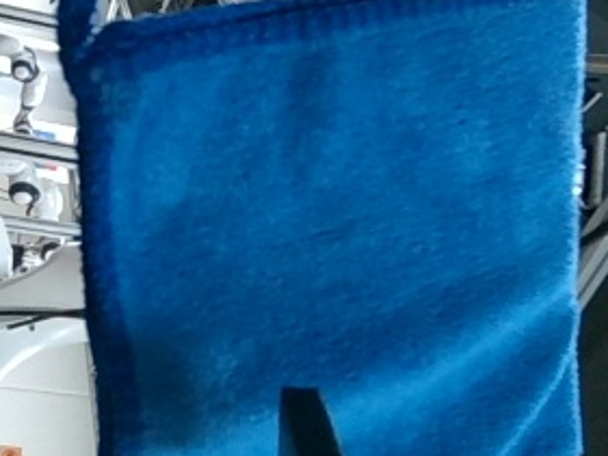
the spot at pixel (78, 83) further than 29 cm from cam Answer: Nope.
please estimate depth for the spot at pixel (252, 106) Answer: 15.7 cm.
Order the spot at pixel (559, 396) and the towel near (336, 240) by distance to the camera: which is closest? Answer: The towel near (336, 240), it seems.
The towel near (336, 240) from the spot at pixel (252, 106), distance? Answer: That's roughly 3.6 cm.
